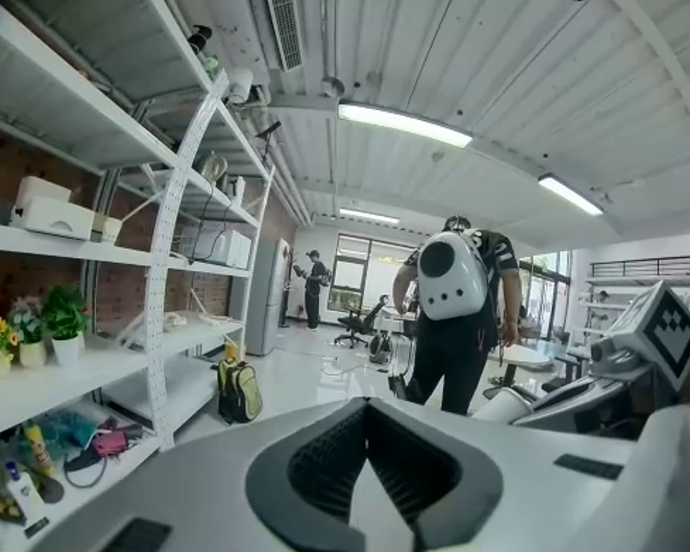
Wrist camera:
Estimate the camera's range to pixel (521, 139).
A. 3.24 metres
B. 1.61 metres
B. 1.61 metres
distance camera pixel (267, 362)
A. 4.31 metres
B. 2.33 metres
B. 2.33 metres
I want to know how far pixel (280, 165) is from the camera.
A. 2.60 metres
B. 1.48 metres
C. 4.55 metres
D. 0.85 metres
A. 2.60 metres
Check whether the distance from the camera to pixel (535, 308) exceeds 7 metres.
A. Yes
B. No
B. No
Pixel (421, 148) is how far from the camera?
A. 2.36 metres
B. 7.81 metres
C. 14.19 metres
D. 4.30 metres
A. 2.36 metres
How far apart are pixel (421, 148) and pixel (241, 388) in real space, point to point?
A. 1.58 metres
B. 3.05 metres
B. 3.05 metres
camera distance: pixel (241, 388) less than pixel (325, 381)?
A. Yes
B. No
A. Yes
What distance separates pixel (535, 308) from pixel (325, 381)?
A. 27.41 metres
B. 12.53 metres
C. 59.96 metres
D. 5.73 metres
D. 5.73 metres
